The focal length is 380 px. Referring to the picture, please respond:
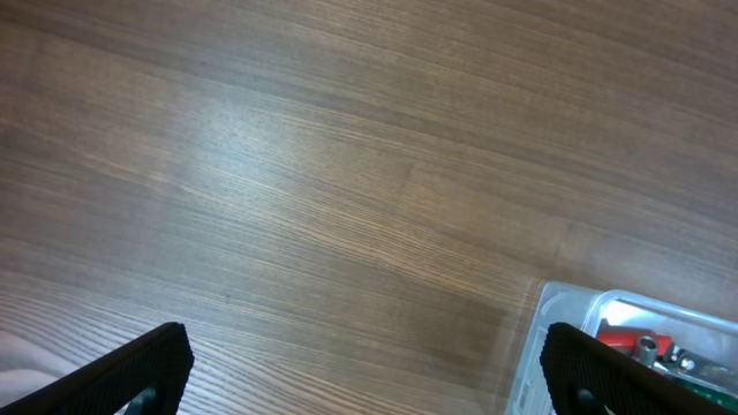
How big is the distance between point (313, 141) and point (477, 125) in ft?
0.520

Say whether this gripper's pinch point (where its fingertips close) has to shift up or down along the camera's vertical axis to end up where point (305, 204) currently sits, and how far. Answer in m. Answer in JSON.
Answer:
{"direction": "up", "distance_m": 0.038}

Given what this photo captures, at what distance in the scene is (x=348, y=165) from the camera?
0.355 metres

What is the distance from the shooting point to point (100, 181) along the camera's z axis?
34.7 centimetres

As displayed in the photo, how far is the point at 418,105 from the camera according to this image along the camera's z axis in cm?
35.8

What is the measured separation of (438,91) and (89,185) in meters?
0.341

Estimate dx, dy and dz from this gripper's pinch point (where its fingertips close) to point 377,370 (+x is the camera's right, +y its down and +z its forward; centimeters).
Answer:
(0.8, 12.1, 26.1)

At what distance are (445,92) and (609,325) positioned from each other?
0.911 ft

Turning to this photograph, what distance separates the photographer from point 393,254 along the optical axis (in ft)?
1.171

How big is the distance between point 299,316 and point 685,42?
46.4cm

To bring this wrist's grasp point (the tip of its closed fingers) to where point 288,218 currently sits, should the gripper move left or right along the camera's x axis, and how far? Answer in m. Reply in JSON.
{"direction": "left", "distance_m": 0.076}

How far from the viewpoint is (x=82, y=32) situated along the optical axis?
34.7 cm

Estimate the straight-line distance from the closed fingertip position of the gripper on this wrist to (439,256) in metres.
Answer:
0.272

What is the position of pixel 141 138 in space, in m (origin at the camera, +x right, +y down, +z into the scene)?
(-0.215, -0.066, 0.349)

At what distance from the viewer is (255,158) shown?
35.2 cm

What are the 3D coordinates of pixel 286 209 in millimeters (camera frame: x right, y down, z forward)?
(-79, 0, 353)

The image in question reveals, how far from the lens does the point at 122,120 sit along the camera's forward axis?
348 millimetres

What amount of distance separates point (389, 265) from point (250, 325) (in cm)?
14.2

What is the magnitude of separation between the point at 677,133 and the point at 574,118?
0.346 feet

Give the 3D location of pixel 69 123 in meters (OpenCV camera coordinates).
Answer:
(-0.281, -0.080, 0.346)

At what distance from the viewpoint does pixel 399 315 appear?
357mm

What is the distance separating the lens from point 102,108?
1.140ft
